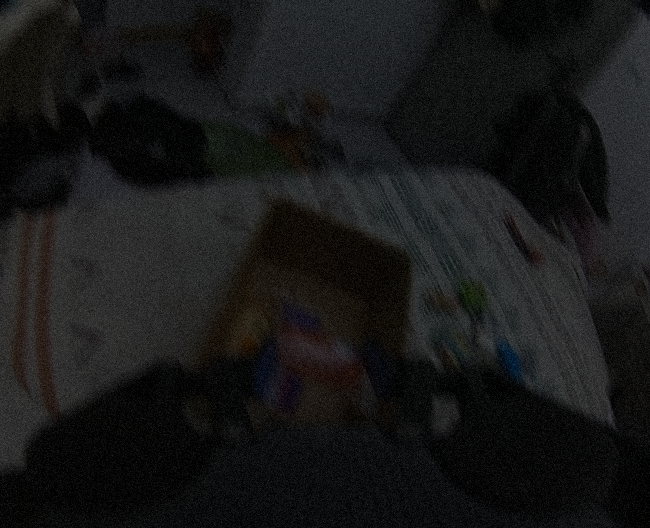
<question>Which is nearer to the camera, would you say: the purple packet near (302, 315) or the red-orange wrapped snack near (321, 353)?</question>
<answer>The red-orange wrapped snack</answer>
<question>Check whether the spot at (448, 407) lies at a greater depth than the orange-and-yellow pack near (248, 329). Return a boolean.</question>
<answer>True</answer>
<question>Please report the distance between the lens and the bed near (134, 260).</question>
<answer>288 mm</answer>
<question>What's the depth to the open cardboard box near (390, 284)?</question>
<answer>328 mm</answer>
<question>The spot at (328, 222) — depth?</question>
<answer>300 mm</answer>
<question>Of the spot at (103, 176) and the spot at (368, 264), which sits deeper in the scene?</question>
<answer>The spot at (103, 176)</answer>
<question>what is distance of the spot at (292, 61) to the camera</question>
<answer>1118 mm</answer>
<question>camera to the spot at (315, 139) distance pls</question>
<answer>1159 mm</answer>
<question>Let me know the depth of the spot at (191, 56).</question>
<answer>1412 mm</answer>
